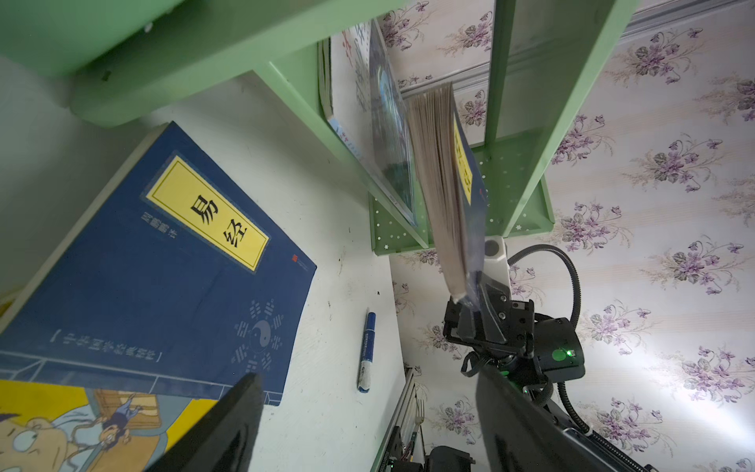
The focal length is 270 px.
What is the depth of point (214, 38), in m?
0.115
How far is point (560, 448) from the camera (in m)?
0.061
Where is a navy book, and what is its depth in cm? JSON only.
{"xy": [161, 305], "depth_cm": 15.1}
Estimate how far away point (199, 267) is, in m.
0.174
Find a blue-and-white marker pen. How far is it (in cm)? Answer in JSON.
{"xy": [368, 343], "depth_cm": 47.2}
